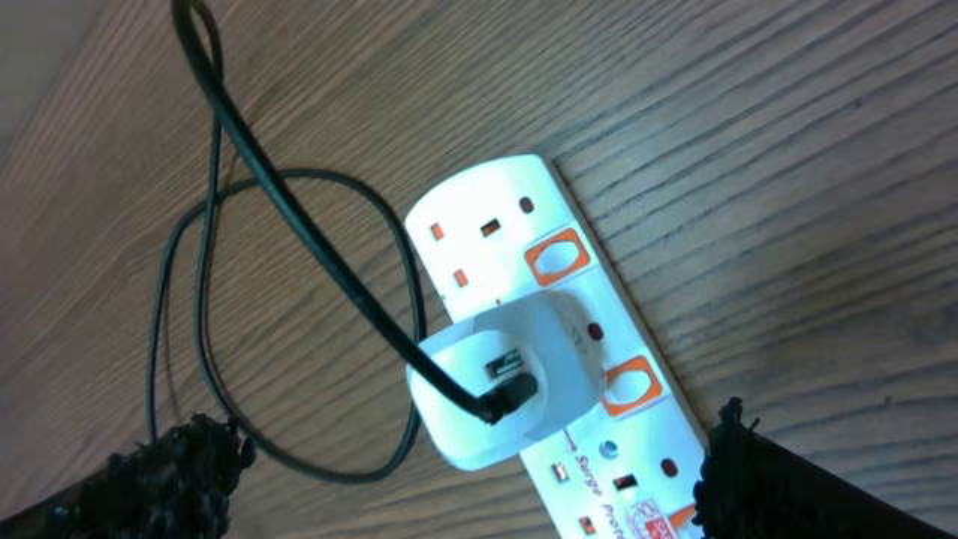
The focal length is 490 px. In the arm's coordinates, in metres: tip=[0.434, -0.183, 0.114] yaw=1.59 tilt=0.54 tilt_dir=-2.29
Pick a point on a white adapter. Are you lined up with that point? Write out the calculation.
White adapter: at (524, 337)
Spot straight below the gripper: (556, 365)
Error right in the image ≈ -0.010 m
Error up in the image ≈ 0.008 m
Image right, in the arm's axes = (cos(yaw), sin(yaw)) = (cos(1.59), sin(1.59)) = (-0.019, 1.000)
Image up, in the arm's axes = (-sin(yaw), cos(yaw)) = (-1.000, -0.019)
Move = error right * image right + error up * image up = -0.010 * (-0.019, 1.000) + 0.008 * (-1.000, -0.019) = (-0.008, -0.010) m
Target = tip + move = (0.434, -0.183) + (-0.008, -0.010) = (0.426, -0.193) m
Length of the move = sqrt((-0.008)^2 + (-0.010)^2) = 0.013 m
Lined up (within 0.02 m)? 0.013 < 0.02, so yes
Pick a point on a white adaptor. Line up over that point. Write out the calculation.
White adaptor: at (606, 443)
Spot straight below the gripper: (556, 365)
Error right in the image ≈ 0.011 m
Error up in the image ≈ -0.038 m
Image right, in the arm's axes = (cos(yaw), sin(yaw)) = (cos(1.59), sin(1.59)) = (-0.019, 1.000)
Image up, in the arm's axes = (-sin(yaw), cos(yaw)) = (-1.000, -0.019)
Move = error right * image right + error up * image up = 0.011 * (-0.019, 1.000) + (-0.038) * (-1.000, -0.019) = (0.038, 0.012) m
Target = tip + move = (0.434, -0.183) + (0.038, 0.012) = (0.472, -0.171) m
Length of the move = sqrt(0.038^2 + 0.012^2) = 0.040 m
Lined up before moving (within 0.02 m)? 0.040 >= 0.02, so no
